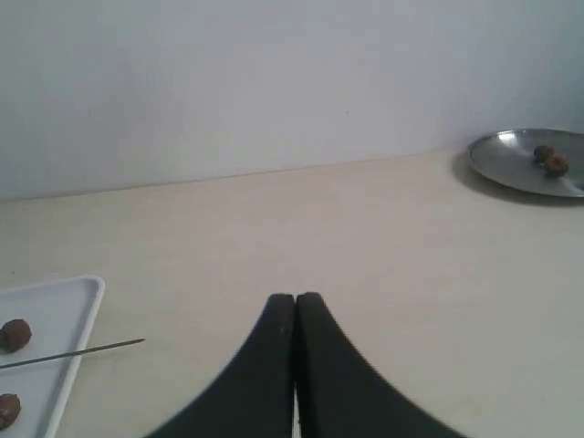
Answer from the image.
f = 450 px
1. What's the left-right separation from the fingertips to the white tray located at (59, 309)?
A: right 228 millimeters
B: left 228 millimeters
B
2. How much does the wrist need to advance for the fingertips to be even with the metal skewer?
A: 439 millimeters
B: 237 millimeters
B
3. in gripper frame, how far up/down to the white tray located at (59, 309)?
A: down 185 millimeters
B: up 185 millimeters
A
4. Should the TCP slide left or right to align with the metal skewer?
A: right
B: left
B
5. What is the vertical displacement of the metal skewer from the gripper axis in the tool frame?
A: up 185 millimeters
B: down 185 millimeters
B
